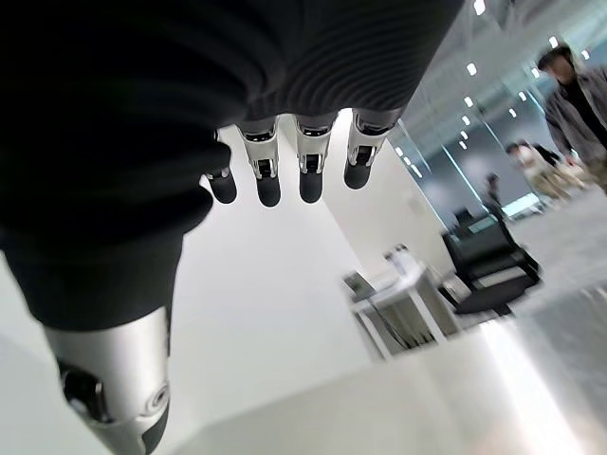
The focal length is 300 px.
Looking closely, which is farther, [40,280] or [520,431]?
[520,431]

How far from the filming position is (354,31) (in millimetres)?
64

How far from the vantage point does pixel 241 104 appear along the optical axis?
63 mm

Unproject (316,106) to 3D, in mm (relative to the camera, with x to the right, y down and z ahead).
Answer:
(8, -39, 85)

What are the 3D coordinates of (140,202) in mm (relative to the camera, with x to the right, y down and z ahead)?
(-29, -8, 60)

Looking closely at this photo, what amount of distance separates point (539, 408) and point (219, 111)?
37.3 cm

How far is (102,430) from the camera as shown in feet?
0.243

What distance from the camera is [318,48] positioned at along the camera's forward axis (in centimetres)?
6.7

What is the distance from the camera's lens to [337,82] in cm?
7.8

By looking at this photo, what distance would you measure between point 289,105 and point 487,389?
1.313 ft

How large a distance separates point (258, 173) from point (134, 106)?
10.9cm

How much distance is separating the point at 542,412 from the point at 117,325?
36.1 centimetres

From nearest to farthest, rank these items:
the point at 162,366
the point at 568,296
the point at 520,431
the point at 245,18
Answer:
the point at 245,18, the point at 162,366, the point at 520,431, the point at 568,296

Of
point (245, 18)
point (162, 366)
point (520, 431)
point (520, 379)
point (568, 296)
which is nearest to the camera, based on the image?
point (245, 18)

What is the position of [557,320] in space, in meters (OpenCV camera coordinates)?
(0.368, 0.105, 0.402)

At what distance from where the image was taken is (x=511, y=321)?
1.530 ft

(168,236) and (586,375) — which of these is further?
(586,375)

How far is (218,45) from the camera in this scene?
53mm

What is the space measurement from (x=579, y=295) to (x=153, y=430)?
586 mm

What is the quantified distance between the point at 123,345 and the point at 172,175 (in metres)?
0.042

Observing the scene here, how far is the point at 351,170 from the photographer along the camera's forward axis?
155mm

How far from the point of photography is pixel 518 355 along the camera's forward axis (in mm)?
371
